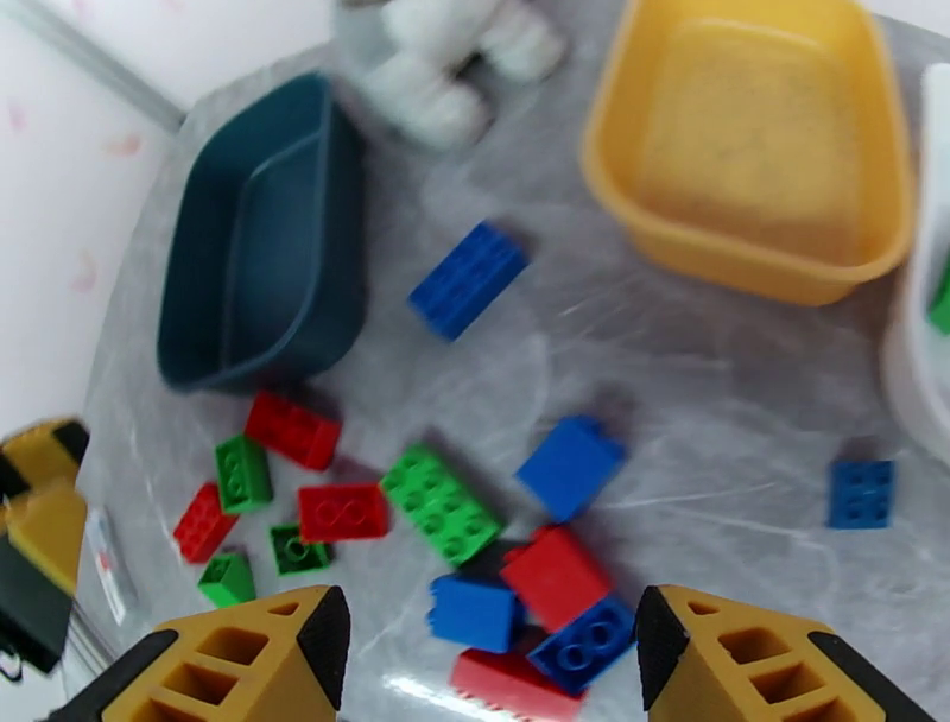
the blue cube at pixel (571, 464) aperture needed:
41 millimetres
the red block at pixel (206, 525) camera range:
300 millimetres
nearer item, the yellow tub vs the blue cube at pixel (571, 464):
the blue cube
distance between the red block at pixel (206, 525) and the blue cube at pixel (571, 464):
262 millimetres
